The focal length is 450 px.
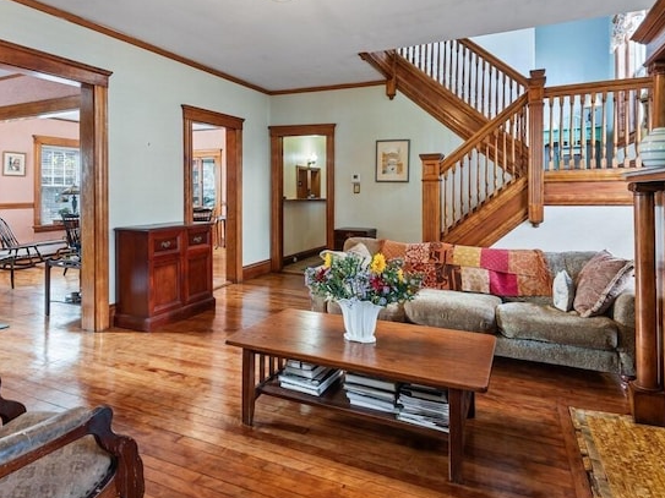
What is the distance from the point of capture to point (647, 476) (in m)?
1.97

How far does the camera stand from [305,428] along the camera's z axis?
2.42m

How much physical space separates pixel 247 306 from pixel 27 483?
12.5 ft

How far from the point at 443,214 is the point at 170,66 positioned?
342cm

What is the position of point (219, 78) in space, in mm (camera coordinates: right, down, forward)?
(-1452, -2197, 5700)

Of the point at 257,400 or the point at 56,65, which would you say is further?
the point at 56,65

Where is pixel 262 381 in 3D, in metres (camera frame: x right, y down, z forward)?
(-0.39, 0.74, 2.53)

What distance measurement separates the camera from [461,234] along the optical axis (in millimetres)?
4616

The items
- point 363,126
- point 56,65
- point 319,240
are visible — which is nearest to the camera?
point 56,65

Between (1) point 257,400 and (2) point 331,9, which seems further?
(2) point 331,9

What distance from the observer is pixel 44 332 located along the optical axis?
4.04 metres

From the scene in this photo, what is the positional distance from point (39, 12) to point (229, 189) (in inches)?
119

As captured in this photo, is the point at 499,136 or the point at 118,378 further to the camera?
the point at 499,136

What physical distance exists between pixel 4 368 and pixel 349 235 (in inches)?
163

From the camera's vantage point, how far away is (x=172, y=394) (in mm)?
2800

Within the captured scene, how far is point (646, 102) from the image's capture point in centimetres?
396

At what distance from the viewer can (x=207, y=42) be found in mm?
4530

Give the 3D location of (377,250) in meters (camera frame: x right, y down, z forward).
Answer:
(0.44, 0.01, 4.29)

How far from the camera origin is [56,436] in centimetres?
117

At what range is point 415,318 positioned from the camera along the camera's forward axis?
338cm

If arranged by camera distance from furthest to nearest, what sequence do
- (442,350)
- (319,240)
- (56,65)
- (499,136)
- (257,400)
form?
(319,240)
(499,136)
(56,65)
(257,400)
(442,350)

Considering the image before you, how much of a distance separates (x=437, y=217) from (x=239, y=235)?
297 cm

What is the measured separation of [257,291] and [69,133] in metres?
5.46
